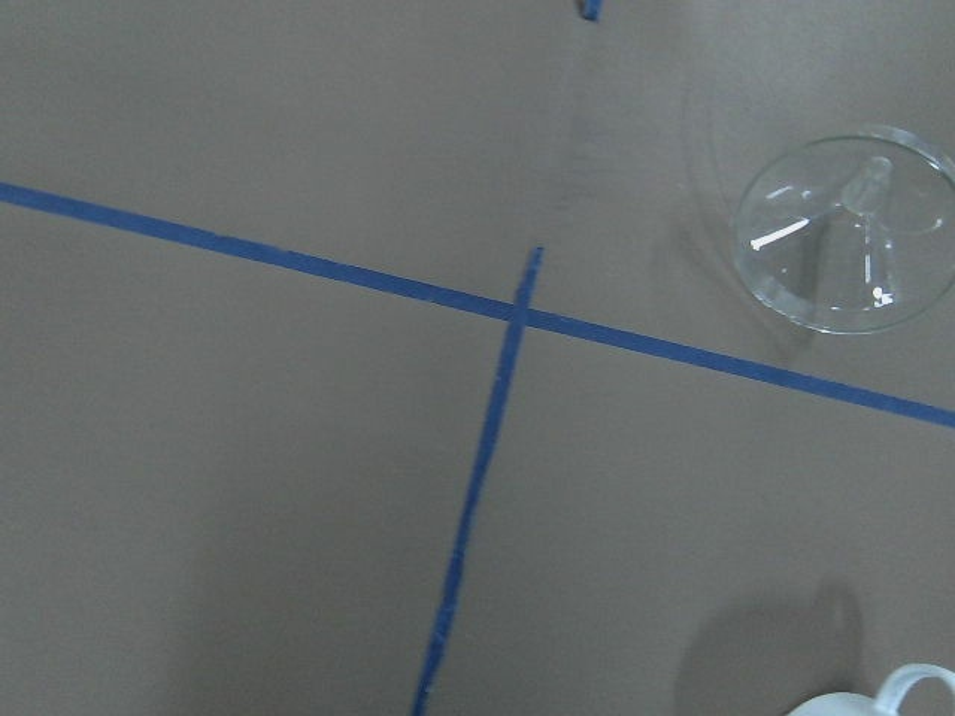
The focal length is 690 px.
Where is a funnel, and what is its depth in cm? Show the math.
Position in the image: (848, 230)
Endpoints: (844, 134), (844, 333)
Apparent size = 333 - 134 = 199 px
True size ~ 12.1 cm
Depth = focal length * true size / apparent size = 690 * 12.1 / 199 = 42.0 cm
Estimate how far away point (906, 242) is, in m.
0.420
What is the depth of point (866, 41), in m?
0.423
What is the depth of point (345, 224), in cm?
37.7
